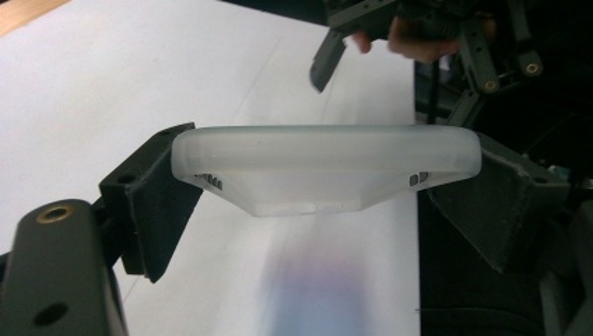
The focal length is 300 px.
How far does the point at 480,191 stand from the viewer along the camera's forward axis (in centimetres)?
8.6

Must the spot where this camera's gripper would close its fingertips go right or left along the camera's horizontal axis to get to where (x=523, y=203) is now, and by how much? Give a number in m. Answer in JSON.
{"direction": "right", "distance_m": 0.051}

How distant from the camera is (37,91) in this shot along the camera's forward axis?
0.310 meters

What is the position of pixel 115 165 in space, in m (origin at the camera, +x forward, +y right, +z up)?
(0.267, -0.160, 0.002)

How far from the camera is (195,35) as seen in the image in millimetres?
421

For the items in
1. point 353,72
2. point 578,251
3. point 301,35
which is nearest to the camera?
point 578,251

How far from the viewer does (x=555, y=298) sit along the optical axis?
0.064 m

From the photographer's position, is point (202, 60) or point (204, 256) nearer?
point (204, 256)

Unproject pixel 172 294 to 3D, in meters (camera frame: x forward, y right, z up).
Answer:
(0.207, -0.085, -0.087)

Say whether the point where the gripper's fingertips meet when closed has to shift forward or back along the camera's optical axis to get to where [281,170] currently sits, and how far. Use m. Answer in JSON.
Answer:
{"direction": "back", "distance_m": 0.031}

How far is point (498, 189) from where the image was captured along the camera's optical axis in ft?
0.263

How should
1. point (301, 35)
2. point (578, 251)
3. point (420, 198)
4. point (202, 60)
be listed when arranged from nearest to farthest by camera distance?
point (578, 251) < point (420, 198) < point (202, 60) < point (301, 35)

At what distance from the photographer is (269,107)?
34.6cm

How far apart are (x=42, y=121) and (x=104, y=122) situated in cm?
5.4

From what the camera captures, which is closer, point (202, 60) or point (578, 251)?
point (578, 251)

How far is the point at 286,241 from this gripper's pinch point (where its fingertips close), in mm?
152

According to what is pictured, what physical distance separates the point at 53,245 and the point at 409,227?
0.856 feet

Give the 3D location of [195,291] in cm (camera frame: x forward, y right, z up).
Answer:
(21.1, -7.1, -8.6)

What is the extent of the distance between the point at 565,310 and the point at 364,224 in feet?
0.672

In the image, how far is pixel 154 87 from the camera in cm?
34.0

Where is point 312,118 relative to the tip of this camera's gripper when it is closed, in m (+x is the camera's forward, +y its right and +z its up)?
(0.237, 0.013, 0.052)

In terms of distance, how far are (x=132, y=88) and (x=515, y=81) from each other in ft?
1.146

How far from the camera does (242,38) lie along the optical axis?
43.4 centimetres

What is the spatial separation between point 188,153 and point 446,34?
19.4 cm

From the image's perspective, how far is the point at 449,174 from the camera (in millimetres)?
84

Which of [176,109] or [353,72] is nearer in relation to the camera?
[176,109]
